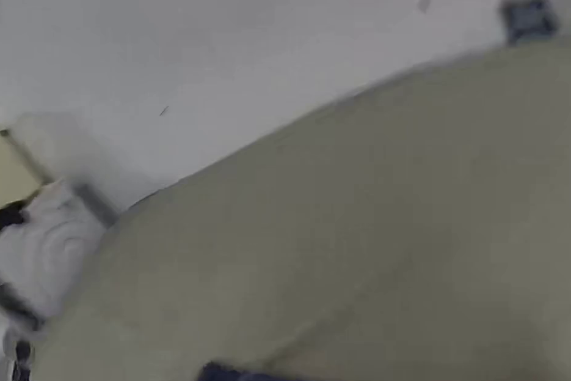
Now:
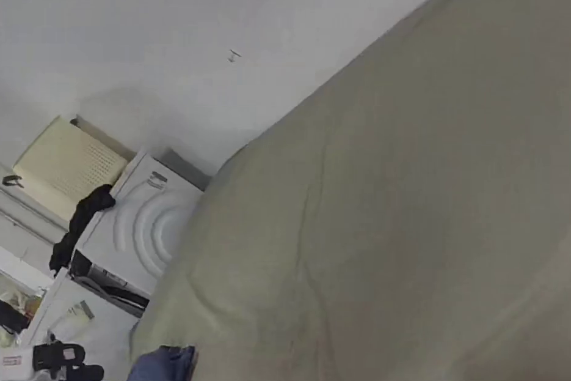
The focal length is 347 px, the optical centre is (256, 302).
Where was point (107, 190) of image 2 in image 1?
[20, 207]
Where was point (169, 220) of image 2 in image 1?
[72, 248]
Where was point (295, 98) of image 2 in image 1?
[210, 157]
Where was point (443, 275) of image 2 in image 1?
[309, 286]
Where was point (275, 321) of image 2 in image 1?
[177, 324]
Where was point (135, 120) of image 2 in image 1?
[61, 146]
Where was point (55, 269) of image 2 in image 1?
out of view
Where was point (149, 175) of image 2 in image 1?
[62, 201]
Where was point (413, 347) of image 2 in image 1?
[285, 329]
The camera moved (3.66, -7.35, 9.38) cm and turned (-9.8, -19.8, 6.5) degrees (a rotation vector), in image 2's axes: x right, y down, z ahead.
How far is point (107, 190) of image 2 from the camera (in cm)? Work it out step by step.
Match in image 1: (20, 207)
Lens distortion: too large to triangulate
Depth by eye: about 130.1 cm
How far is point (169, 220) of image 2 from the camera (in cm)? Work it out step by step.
Match in image 1: (72, 248)
Lens distortion: too large to triangulate
Depth by eye: about 140.9 cm
